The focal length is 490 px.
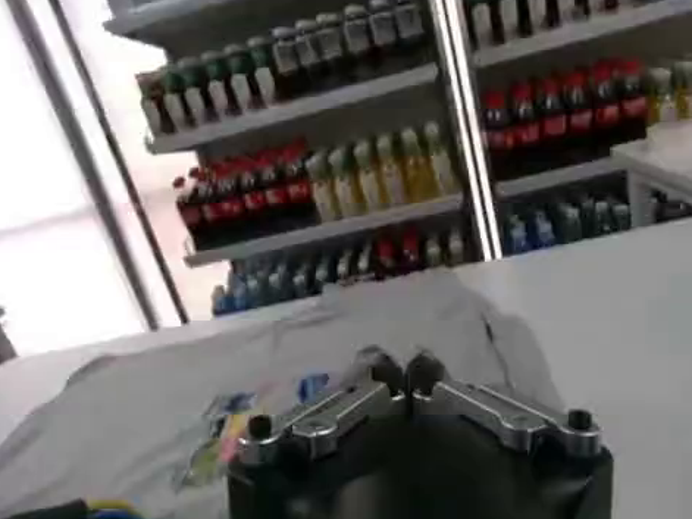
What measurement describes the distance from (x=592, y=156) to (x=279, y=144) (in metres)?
1.028

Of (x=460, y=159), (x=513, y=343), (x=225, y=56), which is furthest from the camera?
(x=225, y=56)

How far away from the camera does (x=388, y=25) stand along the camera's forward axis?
52.08 inches

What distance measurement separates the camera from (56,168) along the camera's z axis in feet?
7.552

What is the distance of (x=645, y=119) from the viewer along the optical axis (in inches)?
49.10

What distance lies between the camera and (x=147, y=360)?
2.249 feet

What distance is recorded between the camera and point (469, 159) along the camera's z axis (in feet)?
4.080

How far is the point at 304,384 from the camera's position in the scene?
1.633 feet

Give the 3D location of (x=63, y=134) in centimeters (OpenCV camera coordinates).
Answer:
(-119.4, -52.9, 219.0)

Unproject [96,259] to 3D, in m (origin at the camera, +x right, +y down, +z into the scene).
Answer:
(-1.178, 0.002, 2.419)

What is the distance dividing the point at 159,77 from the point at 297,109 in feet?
1.411

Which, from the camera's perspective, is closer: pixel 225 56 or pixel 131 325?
pixel 225 56

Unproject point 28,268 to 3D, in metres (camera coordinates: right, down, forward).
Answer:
(-1.535, 0.045, 2.502)

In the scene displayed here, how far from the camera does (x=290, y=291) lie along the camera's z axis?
1.571 metres

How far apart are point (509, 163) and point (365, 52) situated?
1.672ft

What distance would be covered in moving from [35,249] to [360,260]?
5.879 ft

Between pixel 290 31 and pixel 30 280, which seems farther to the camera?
pixel 30 280

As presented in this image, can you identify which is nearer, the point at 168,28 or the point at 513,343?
the point at 513,343

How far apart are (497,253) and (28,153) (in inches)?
83.70

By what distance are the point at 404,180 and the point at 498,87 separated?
1.432ft

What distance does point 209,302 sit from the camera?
2371 mm

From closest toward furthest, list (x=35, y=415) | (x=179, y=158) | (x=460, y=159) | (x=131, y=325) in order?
1. (x=35, y=415)
2. (x=460, y=159)
3. (x=179, y=158)
4. (x=131, y=325)

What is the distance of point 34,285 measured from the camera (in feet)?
8.293
